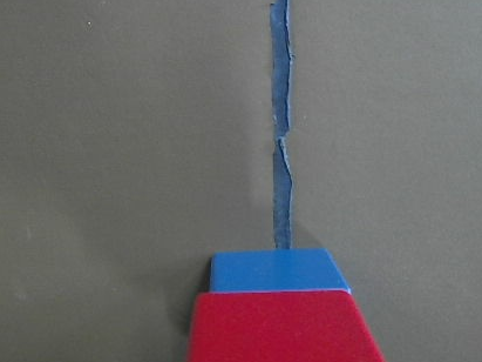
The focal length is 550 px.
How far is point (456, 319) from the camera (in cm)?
24.6
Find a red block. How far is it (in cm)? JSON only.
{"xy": [298, 344], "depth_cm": 15.0}
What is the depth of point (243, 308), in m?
0.170
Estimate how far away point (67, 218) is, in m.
0.234
